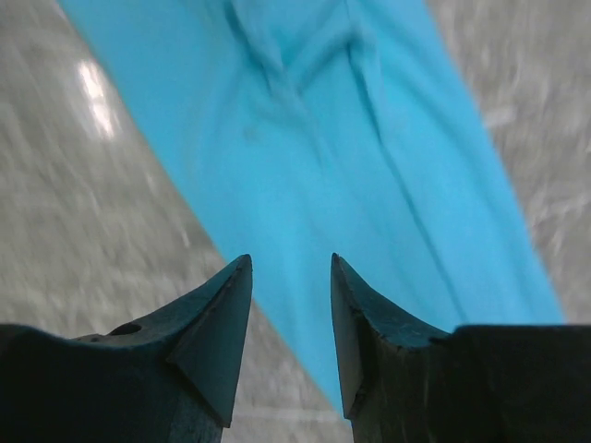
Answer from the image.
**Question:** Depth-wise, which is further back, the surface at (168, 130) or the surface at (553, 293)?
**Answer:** The surface at (553, 293).

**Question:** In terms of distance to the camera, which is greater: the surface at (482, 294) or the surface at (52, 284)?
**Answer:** The surface at (482, 294).

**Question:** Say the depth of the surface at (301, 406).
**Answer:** 31.7 cm.

